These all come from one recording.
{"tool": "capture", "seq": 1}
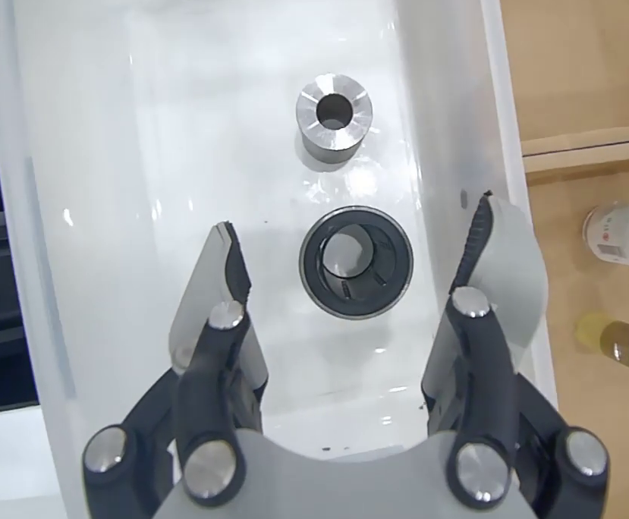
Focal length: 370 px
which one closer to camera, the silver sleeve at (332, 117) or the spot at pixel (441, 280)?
silver sleeve at (332, 117)
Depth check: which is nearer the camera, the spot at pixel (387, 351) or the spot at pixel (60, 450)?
spot at pixel (60, 450)
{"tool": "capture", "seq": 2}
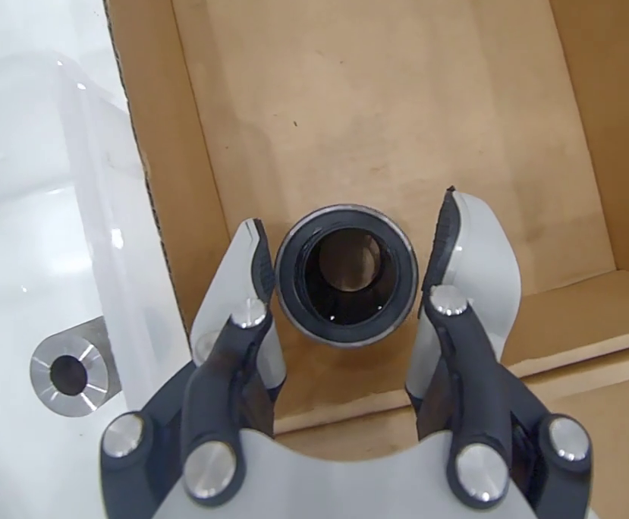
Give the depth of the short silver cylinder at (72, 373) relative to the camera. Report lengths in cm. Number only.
17.6
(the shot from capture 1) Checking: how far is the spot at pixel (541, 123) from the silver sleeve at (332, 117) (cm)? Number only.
14.5
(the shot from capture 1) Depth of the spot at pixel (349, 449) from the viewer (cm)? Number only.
24.8
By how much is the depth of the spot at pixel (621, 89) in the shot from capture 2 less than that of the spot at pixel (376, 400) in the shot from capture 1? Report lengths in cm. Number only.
10.8
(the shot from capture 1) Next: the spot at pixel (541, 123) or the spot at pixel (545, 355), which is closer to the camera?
spot at pixel (545, 355)
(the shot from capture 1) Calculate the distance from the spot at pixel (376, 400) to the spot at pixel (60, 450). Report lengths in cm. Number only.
16.7
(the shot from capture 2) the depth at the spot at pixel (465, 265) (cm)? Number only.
9.7
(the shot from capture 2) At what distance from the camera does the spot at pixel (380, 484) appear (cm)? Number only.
5.9
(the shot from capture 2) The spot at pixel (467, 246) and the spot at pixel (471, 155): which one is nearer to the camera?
spot at pixel (467, 246)
